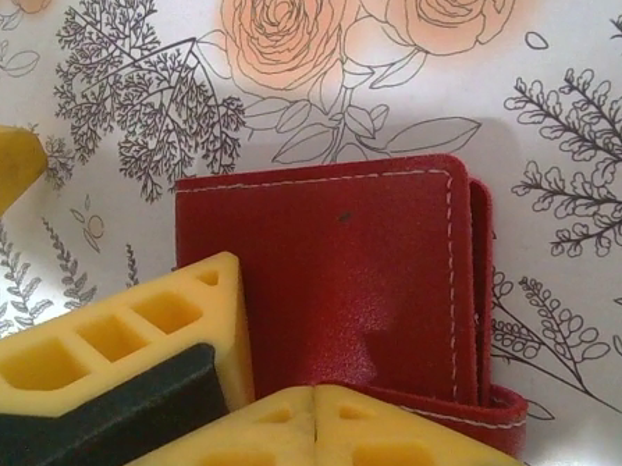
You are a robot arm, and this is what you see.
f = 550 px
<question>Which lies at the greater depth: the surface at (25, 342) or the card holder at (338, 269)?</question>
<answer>card holder at (338, 269)</answer>
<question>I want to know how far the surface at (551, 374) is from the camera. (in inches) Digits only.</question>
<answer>4.1</answer>
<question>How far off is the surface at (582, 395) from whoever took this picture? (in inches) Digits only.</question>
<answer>4.0</answer>
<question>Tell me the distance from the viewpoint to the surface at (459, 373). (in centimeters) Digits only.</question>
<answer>9.7</answer>
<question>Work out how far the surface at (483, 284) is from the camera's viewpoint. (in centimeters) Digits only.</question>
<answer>10.3</answer>
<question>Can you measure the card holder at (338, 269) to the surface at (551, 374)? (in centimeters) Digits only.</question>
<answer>4.5</answer>
